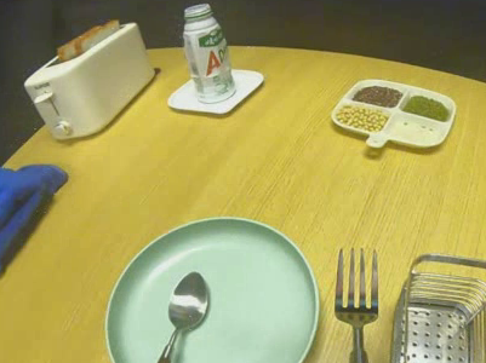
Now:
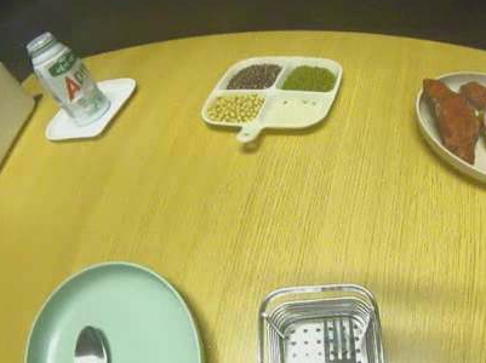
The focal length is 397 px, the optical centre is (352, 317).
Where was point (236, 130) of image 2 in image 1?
[364, 136]
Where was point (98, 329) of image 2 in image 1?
[204, 277]
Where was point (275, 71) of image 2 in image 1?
[397, 96]
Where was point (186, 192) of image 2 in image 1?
[311, 180]
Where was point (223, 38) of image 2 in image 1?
[347, 57]
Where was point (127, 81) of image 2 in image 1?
[256, 74]
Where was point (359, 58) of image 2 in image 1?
[468, 100]
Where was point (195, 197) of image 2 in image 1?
[320, 186]
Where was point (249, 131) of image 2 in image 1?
[376, 139]
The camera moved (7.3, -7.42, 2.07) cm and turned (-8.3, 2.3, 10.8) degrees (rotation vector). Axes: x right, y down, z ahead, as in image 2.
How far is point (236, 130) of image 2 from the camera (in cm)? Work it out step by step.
In image 1: (364, 136)
Lens distortion: too large to triangulate
Depth by eye: about 39.1 cm
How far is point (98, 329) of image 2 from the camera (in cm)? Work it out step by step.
In image 1: (204, 277)
Lens distortion: too large to triangulate
Depth by eye: about 32.6 cm
